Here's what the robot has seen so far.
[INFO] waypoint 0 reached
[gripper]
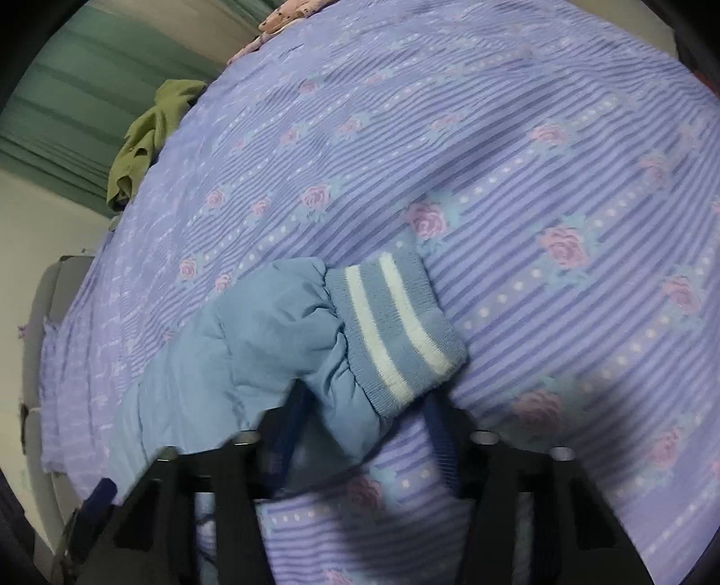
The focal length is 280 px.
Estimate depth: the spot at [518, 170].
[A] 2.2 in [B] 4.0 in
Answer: B
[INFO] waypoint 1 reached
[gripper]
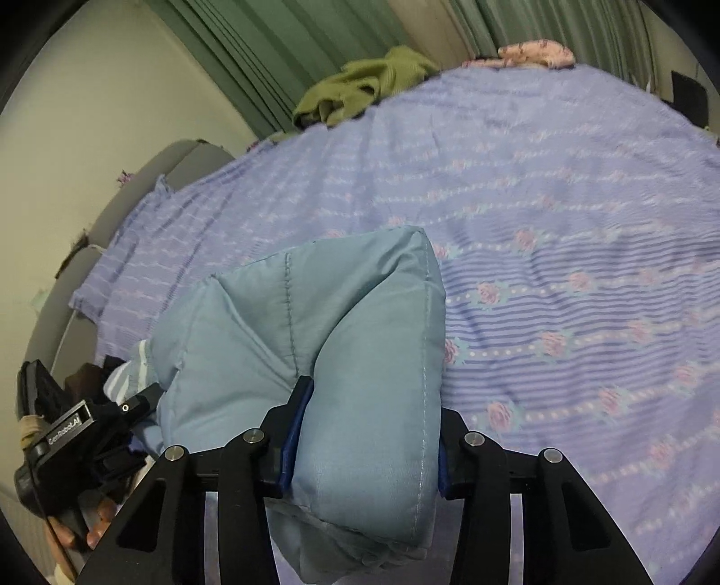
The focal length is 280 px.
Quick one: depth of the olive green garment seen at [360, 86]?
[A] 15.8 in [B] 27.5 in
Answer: B
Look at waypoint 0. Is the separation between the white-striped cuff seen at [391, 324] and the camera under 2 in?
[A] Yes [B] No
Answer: B
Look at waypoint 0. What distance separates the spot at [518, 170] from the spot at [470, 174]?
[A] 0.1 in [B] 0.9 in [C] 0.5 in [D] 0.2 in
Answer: B
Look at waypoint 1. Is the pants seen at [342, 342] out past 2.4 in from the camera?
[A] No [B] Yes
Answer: B
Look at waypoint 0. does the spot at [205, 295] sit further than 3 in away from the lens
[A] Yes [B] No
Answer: A
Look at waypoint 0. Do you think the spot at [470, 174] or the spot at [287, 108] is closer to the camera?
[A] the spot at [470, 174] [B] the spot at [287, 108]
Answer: A
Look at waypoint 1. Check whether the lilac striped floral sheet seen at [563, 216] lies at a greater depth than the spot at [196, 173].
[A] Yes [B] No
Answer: B
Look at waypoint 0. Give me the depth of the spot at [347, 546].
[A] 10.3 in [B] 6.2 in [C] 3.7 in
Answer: C
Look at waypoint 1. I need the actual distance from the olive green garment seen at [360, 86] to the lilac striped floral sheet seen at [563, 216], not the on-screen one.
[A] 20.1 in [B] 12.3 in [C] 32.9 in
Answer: C
